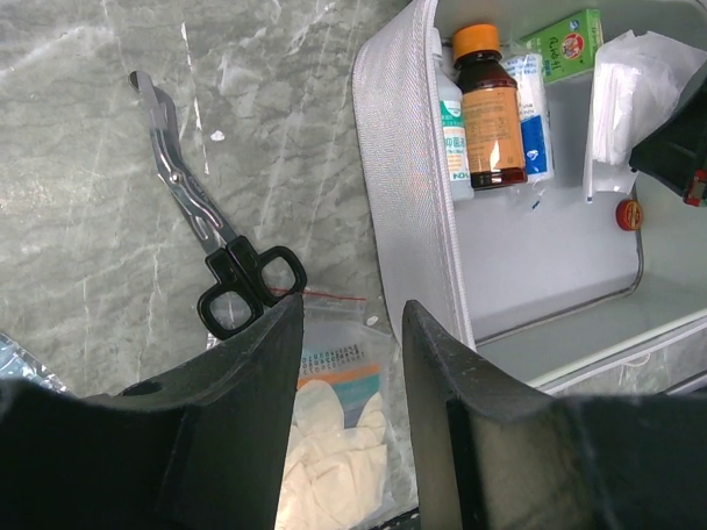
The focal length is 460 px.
Query: whats the distance gripper tips -> the white bottle at pixel column 450, row 94
Result: 152 millimetres
Query: fingertips to the green box at pixel column 566, row 44 under 110 millimetres?
Result: no
Query: Question for the scene: gripper goes 150 millimetres ahead in its facing direction — is the orange cap at pixel column 479, row 36 still beyond it?
Result: yes
Query: Which way must you shift to be aligned with the orange cap at pixel column 479, row 36: left or right?
Result: right
